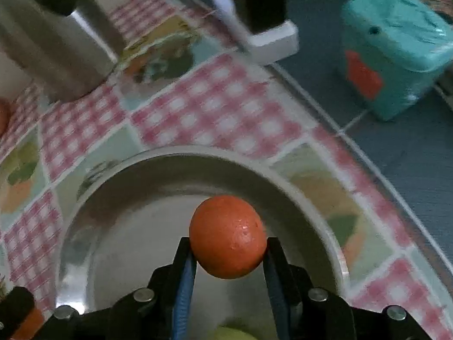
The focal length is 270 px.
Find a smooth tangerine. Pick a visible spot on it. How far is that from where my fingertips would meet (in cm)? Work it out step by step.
Where the fingertips would meet: at (229, 250), depth: about 12.9 cm
Smooth tangerine: at (226, 230), depth: about 10.1 cm
Ahead = object depth - fingertip depth = 10.1 - 12.9 = -2.8 cm
Right of the fingertips: about -0.1 cm
Down from the fingertips: about -1.6 cm
Straight-line distance = sqrt(ahead^2 + right^2 + down^2) = sqrt((-2.8)^2 + (-0.1)^2 + (-1.6)^2) = 3.2 cm
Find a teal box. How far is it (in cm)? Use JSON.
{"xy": [397, 46], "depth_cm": 12.8}
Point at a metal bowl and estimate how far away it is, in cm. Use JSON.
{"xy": [125, 230], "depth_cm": 21.6}
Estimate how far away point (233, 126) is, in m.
0.227
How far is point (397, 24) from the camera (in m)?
0.130
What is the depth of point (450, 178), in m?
0.168
